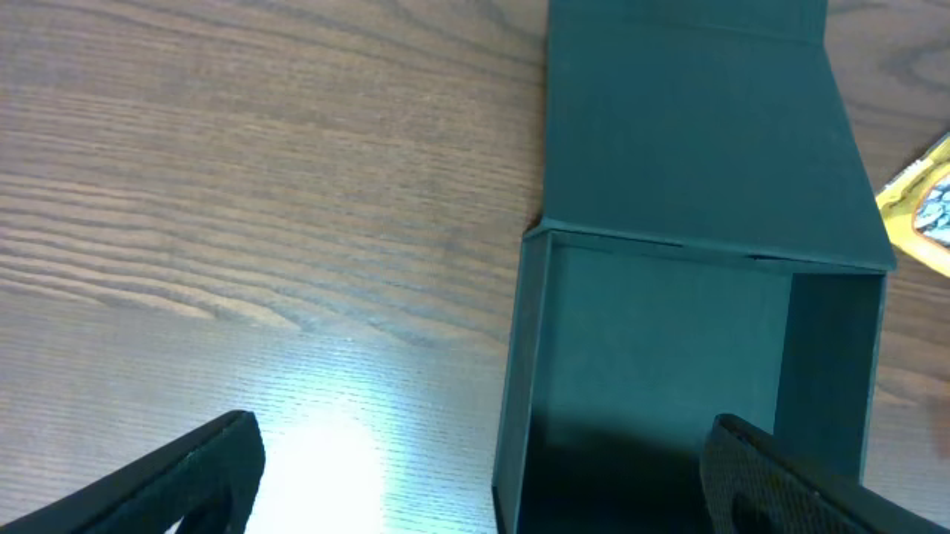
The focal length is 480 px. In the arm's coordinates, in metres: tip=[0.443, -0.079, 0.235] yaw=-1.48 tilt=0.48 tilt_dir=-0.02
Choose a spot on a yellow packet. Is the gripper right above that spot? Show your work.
Yellow packet: at (915, 195)
Spot straight below the gripper: (455, 322)
Gap right in the picture ≈ 0.333 m
Gap up in the picture ≈ 0.096 m
Picture right, in the arm's axes = (cos(yaw), sin(yaw)) = (cos(-1.48), sin(-1.48)) = (0.091, -0.996)
Picture up, in the arm's axes = (-sin(yaw), cos(yaw)) = (0.996, 0.091)
Move = gap right × picture right + gap up × picture up = 0.333 × (0.091, -0.996) + 0.096 × (0.996, 0.091) = (0.126, -0.323) m
New position = tip + move = (0.443, -0.079) + (0.126, -0.323) = (0.569, -0.402) m
Length of the move = √(0.126² + (-0.323)²) = 0.347 m
Lined up (within 0.02 m)? 0.347 ≥ 0.02, so no
